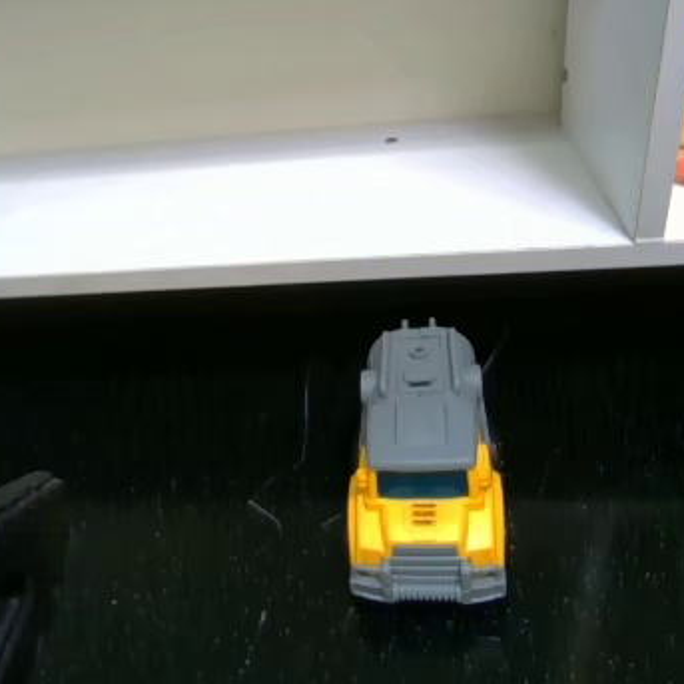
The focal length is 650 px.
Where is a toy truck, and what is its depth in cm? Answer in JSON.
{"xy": [425, 485], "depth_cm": 22.8}
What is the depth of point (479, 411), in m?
0.253
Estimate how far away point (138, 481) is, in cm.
32.0
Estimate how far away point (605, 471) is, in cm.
29.3
